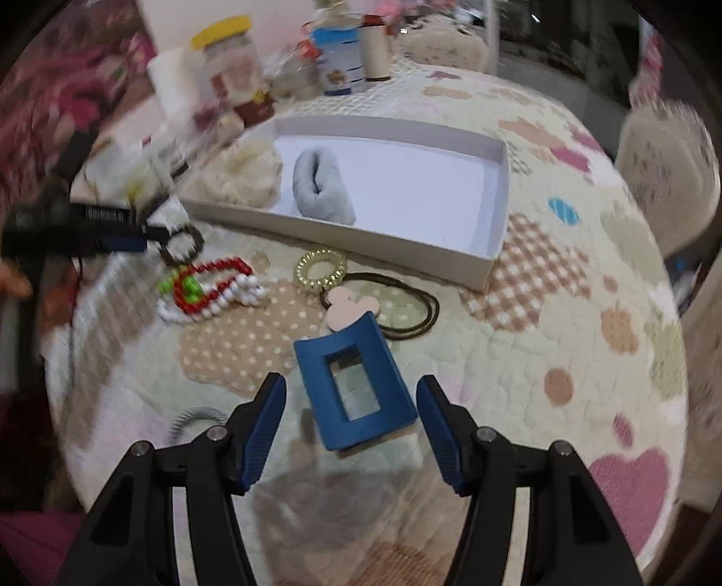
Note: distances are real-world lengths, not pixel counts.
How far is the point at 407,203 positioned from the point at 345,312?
12.4 centimetres

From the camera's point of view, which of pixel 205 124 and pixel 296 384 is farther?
pixel 205 124

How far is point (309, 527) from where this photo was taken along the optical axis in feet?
0.387

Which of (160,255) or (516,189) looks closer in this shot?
(516,189)

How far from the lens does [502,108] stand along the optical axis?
0.373 meters

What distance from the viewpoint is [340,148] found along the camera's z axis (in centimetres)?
31.0

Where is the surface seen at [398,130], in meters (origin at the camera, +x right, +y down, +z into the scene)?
(0.063, -0.224, 0.292)

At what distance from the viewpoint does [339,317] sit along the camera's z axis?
18.0cm

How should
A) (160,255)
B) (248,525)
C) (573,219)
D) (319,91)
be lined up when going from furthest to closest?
(319,91)
(160,255)
(573,219)
(248,525)

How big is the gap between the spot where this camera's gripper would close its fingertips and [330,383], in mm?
15

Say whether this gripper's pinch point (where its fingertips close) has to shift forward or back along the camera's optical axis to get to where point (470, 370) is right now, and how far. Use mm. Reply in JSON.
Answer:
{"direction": "forward", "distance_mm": 24}

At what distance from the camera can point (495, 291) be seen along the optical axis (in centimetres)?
17.8

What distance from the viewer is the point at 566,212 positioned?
0.211m

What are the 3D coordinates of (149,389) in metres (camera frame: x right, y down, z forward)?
(-0.162, 0.066, 0.176)

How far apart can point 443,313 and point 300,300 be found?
0.100m

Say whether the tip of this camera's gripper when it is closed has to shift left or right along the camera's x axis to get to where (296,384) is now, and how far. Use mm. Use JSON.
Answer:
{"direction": "left", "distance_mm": 33}

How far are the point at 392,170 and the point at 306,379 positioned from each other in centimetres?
23.5

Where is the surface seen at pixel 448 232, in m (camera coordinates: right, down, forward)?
(0.082, -0.062, 0.210)

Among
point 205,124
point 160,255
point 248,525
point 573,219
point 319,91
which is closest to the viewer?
point 248,525

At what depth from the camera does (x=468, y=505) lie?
0.112 metres

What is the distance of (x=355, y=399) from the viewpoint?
0.511ft

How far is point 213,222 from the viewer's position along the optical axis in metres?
0.270

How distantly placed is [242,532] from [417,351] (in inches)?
6.31

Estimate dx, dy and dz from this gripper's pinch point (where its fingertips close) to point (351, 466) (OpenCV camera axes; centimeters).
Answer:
(0.1, 5.1, 0.6)

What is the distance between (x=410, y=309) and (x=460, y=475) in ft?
0.418

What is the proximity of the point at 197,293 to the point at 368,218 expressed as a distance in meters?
0.159

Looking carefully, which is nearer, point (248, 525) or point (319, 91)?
point (248, 525)
